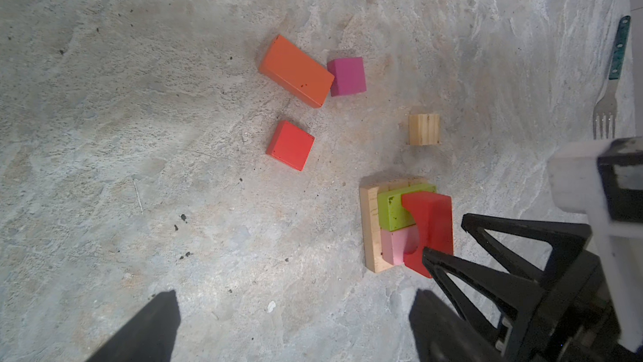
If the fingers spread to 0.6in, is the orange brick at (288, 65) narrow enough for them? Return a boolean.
False
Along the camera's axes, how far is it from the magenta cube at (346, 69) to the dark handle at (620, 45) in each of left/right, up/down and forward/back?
Right by 19.3in, up by 3.4in and forward by 8.7in.
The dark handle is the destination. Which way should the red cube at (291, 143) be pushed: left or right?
Right.
